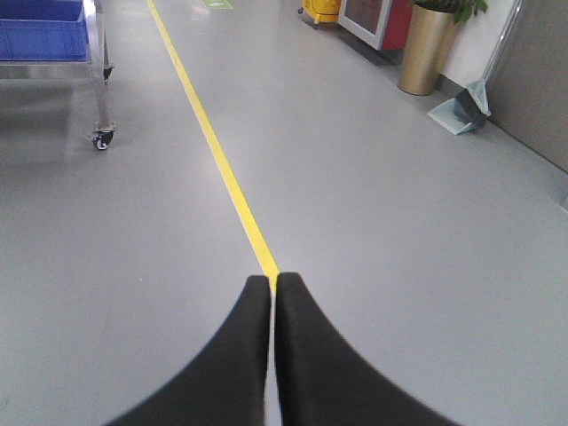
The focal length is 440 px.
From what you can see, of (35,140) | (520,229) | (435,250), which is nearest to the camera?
(435,250)

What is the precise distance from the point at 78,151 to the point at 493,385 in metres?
1.797

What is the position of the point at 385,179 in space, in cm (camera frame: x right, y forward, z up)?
(51.7, 202.5, 6.5)

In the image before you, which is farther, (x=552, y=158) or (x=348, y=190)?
(x=552, y=158)

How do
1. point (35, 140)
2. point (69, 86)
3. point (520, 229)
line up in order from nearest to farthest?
point (520, 229), point (35, 140), point (69, 86)

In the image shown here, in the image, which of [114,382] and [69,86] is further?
[69,86]

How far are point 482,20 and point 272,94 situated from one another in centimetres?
129.0

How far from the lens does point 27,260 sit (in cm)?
141.8

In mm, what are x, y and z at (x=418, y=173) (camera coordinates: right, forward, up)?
(693, 2100, 97)

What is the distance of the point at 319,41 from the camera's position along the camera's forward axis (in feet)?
11.975

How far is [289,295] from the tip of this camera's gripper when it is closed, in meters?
0.021

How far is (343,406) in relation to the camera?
6.2 centimetres

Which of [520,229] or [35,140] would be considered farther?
[35,140]

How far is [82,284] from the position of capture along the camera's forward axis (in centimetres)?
136.0

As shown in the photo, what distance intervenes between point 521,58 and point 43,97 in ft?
8.415

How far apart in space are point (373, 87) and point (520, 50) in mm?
872

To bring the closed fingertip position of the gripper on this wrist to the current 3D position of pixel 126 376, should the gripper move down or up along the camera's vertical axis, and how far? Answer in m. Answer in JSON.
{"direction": "down", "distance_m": 0.440}

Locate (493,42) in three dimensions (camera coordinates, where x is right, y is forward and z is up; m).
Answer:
(1.253, 2.512, 0.864)

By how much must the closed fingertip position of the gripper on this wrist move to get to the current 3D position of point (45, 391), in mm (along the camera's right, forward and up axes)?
(-558, 960, -456)

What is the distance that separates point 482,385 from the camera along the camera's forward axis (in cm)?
121.5

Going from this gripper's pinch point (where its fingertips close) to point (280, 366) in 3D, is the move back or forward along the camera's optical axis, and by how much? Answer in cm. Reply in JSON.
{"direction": "back", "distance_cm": 1.8}

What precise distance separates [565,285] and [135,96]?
2208mm

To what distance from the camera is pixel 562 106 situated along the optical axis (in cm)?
219.4

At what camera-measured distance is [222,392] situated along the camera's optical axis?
6.6 centimetres

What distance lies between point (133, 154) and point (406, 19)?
7.449 feet

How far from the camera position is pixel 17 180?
174.7 cm

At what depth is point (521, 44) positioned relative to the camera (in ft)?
7.718
